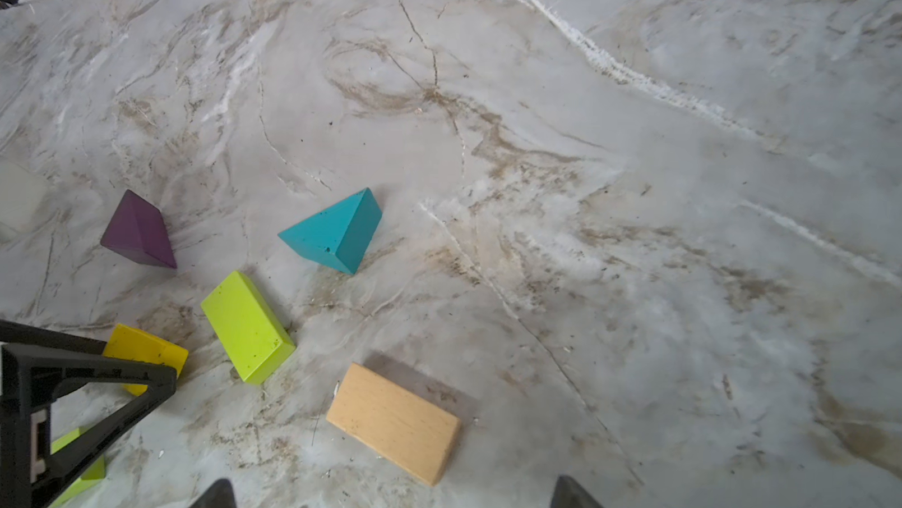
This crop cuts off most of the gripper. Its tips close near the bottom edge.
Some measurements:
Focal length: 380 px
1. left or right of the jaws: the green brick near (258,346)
Left, I think.
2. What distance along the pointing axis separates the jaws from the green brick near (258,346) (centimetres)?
About 10.7 cm.
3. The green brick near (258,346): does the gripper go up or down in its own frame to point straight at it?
It's down.
